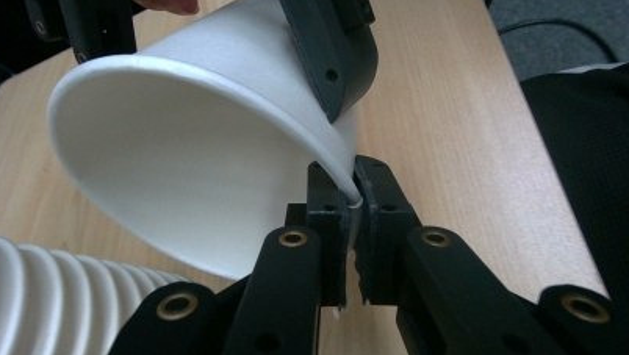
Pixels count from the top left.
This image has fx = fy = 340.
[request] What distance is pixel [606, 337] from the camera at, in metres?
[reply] 0.051 metres
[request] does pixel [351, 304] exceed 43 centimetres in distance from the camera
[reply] no
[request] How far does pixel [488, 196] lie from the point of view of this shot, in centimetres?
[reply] 16.6 centimetres
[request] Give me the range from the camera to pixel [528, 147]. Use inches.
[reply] 6.6 inches
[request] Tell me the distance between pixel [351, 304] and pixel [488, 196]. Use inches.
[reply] 3.4 inches
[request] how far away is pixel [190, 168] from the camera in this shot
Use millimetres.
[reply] 166 millimetres
